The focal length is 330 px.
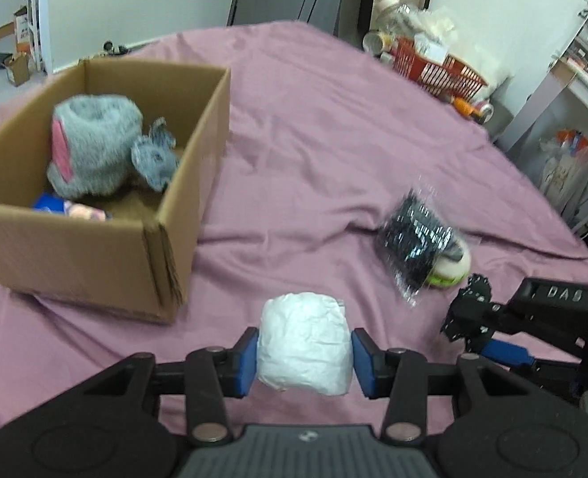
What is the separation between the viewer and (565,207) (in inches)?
26.48

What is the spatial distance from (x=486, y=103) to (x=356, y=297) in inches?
25.11

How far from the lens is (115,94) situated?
26.1 cm

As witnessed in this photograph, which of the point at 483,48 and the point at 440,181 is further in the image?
the point at 483,48

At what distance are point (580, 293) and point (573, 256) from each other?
0.406 m

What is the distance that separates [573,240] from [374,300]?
459 mm

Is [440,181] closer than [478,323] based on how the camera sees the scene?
No

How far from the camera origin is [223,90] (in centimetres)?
23.8

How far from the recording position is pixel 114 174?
22.6 cm

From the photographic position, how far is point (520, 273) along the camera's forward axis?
329 millimetres

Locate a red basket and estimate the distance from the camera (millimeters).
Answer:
[440,71], 549 millimeters

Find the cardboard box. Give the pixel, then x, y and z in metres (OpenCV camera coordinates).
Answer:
(89, 245), at (-0.095, 0.002, 0.132)

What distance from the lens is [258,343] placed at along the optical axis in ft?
0.416

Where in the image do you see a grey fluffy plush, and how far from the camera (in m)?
(94, 147), 0.202 m

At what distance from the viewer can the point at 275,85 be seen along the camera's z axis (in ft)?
1.388

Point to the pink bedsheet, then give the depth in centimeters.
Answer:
[311,147], 34.0 centimeters

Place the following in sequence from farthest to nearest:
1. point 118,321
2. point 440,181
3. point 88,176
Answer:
point 440,181, point 88,176, point 118,321

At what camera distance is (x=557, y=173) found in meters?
0.652

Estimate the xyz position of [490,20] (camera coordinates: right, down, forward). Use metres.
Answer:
(0.585, -0.680, 0.708)

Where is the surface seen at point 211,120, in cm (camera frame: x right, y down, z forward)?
(-5.7, -8.2, 21.4)

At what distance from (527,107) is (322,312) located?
2.160 ft
